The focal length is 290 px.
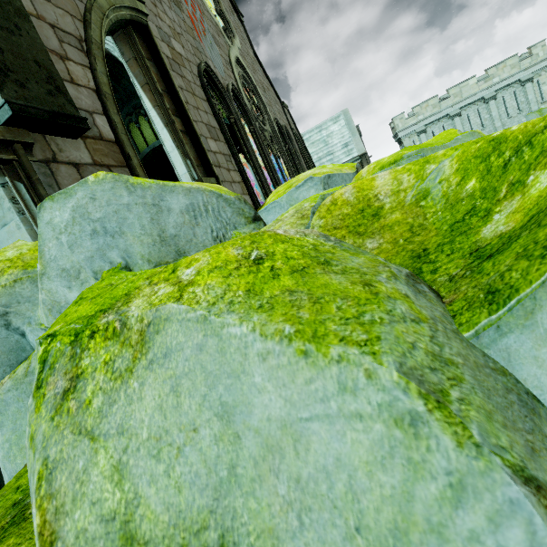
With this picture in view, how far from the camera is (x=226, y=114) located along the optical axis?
1057 cm

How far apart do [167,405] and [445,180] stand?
168cm

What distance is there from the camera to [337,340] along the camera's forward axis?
0.72 meters

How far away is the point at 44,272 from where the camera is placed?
95.2 inches

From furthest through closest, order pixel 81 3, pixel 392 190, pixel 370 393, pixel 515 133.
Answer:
1. pixel 81 3
2. pixel 392 190
3. pixel 515 133
4. pixel 370 393

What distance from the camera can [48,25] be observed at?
4.03 m

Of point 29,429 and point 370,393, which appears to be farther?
point 29,429

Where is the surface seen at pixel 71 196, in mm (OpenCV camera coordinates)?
(-1763, -674, 2493)

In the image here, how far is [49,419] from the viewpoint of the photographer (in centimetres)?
90

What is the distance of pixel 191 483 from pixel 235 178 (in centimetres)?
869

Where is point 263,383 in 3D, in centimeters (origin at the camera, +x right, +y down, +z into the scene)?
(-3, 29, 75)

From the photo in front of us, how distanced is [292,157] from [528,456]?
1993cm

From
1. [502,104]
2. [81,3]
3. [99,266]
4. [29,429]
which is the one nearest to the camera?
[29,429]

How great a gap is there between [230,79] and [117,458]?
46.2 ft

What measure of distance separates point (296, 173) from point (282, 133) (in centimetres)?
261

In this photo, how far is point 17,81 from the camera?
305 cm

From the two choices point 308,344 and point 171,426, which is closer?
point 308,344

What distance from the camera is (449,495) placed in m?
0.54

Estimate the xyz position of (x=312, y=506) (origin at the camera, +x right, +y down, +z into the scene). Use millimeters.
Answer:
(87, 516, 644)

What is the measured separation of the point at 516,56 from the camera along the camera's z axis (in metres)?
28.3

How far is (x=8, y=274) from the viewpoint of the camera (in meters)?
2.59

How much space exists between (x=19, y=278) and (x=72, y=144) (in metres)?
2.10

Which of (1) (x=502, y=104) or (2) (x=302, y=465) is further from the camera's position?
(1) (x=502, y=104)
